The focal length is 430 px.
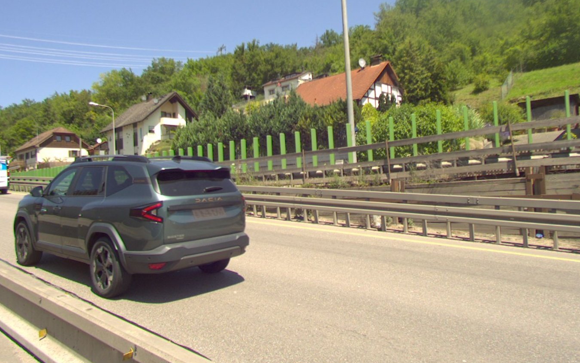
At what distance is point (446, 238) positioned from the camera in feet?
30.5

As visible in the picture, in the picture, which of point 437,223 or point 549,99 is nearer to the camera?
point 437,223

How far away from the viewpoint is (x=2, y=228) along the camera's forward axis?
37.6 feet

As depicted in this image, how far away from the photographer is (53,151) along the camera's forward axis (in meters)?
78.1

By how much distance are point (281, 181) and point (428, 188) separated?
718 centimetres

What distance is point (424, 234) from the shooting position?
9.73m

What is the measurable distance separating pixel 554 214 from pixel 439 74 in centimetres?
2440

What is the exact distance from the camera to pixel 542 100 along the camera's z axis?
103 ft

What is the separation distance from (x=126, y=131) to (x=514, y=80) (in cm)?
5406

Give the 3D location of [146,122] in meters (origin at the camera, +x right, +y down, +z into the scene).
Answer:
(-21.58, -8.68, 63.70)

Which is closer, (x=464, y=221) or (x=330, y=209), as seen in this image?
(x=330, y=209)

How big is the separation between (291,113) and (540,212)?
16.5m

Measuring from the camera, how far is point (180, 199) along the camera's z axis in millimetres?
4066

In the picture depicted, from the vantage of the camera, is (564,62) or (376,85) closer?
(376,85)

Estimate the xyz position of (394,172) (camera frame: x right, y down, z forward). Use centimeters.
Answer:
(281, -23, 1162)

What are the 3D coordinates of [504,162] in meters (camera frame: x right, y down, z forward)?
(4.87, -0.43, 9.80)

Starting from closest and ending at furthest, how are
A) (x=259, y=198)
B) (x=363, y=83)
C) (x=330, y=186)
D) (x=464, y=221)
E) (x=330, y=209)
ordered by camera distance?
(x=259, y=198) < (x=330, y=209) < (x=330, y=186) < (x=464, y=221) < (x=363, y=83)

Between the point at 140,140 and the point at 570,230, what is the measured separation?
62.7 m

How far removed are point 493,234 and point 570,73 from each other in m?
40.2

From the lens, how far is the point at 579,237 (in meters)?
8.46

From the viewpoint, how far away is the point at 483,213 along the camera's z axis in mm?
8615

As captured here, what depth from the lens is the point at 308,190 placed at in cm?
411

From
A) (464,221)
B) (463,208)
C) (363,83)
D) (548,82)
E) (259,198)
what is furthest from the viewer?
(548,82)
